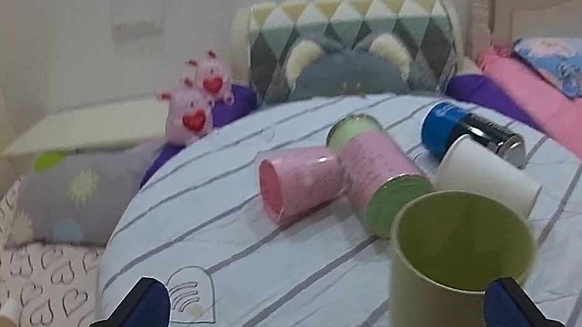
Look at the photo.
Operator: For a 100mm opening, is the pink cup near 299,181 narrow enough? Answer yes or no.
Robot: Yes.
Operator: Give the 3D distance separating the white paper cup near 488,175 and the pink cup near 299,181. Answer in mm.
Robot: 166mm.
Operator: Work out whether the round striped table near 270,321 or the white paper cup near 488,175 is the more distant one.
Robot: The white paper cup.
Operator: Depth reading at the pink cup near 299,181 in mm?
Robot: 339mm.
